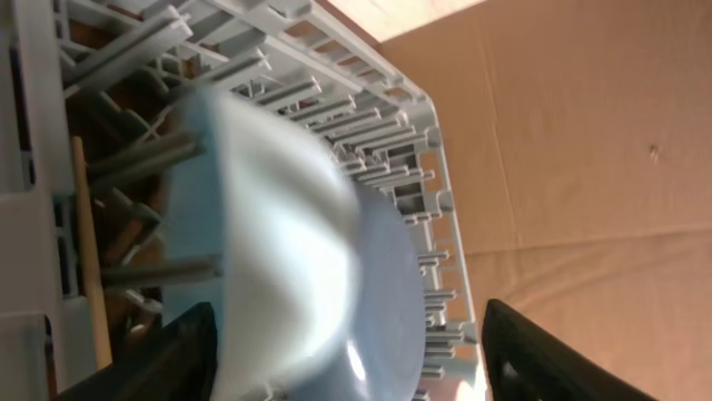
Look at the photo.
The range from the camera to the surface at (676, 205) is 49.1 cm.
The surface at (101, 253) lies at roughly 18.8 cm from the camera.
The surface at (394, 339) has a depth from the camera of 25.8 cm.
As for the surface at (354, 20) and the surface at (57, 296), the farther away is the surface at (354, 20).
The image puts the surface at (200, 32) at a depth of 23.9 cm.
